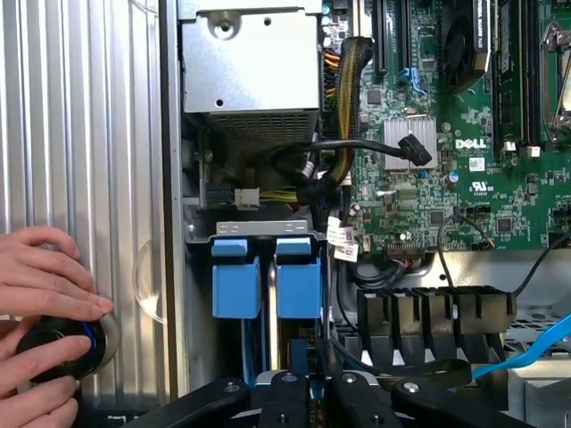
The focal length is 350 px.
I need the depth offset of the round black knob @ (42, 337) relative to the disk @ (300, 287), please. Answer in mm. No need to be exact.

112 mm.

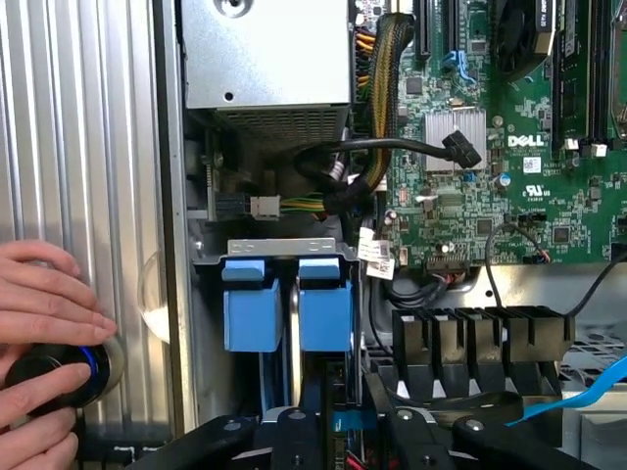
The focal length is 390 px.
I need the depth offset of pixel (408, 55) relative to the disk @ (325, 319), please. Answer in mm. No need to be exact.

125 mm.

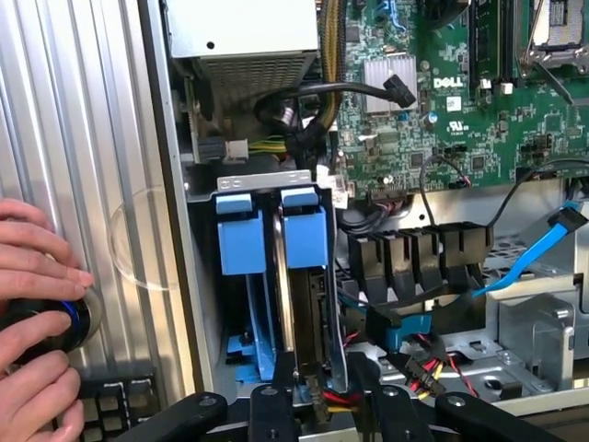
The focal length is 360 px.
I need the depth offset of pixel (193, 121) relative to pixel (155, 14), please. Answer in mm. No need to be exact.

34 mm.

